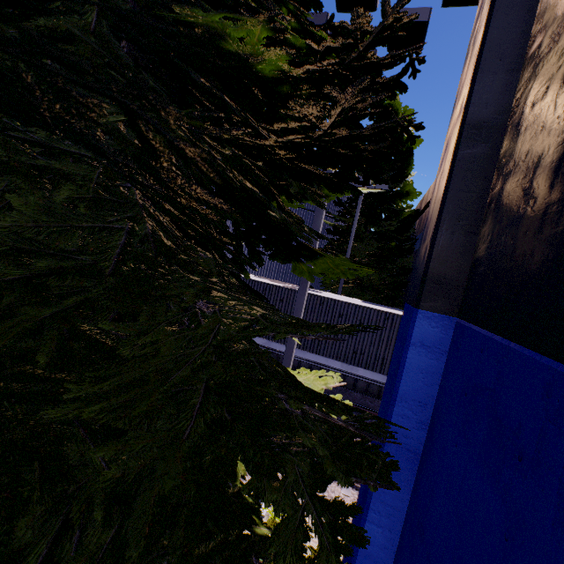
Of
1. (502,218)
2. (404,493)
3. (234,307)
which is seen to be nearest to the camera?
(234,307)

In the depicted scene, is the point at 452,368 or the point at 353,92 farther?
the point at 452,368

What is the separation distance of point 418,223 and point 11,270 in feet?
69.1

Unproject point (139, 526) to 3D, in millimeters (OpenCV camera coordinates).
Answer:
(-788, 1354, 1562)

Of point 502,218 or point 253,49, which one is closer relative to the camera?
point 253,49

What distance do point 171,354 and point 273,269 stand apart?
17.6 metres

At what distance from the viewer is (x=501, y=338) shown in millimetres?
2408

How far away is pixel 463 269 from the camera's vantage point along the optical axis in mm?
3549

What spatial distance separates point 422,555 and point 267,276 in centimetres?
1634

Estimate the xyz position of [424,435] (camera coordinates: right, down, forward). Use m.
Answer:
(1.87, 2.02, 3.71)

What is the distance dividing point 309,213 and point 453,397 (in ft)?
55.6

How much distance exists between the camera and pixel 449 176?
11.8 feet

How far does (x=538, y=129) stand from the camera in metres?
2.59

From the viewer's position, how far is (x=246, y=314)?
176 centimetres

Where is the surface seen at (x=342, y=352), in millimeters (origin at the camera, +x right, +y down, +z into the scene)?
(2402, 2822, 11219)

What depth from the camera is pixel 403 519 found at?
3.79m

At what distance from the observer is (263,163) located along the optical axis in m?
2.94

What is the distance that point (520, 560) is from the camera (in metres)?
1.62

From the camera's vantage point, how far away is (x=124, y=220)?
8.41 feet

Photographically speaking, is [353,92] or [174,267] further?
[174,267]

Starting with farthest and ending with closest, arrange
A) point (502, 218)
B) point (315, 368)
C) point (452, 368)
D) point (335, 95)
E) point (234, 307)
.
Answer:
point (315, 368)
point (452, 368)
point (502, 218)
point (234, 307)
point (335, 95)

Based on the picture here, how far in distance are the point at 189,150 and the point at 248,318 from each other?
1.19m

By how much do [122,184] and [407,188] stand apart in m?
17.1
